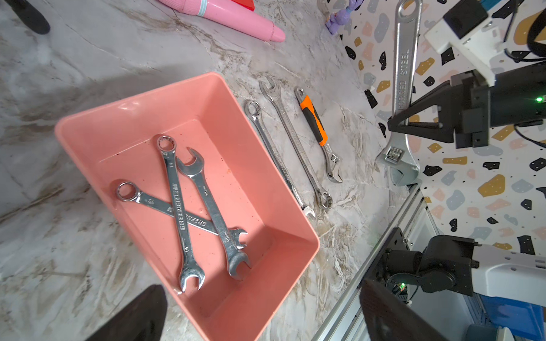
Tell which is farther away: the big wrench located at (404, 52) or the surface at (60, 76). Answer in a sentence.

The big wrench located at (404, 52) is more distant.

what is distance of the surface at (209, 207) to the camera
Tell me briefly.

10.2 inches from the camera.

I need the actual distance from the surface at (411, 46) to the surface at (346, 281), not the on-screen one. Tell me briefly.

~14.2 inches

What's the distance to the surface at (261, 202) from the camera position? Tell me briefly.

Estimated at 11.3 inches.

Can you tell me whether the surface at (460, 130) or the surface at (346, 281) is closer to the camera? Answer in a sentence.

The nearer one is the surface at (460, 130).

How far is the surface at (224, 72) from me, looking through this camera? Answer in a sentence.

Its depth is about 13.1 inches.

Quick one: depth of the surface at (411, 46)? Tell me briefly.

Close to 9.8 inches.

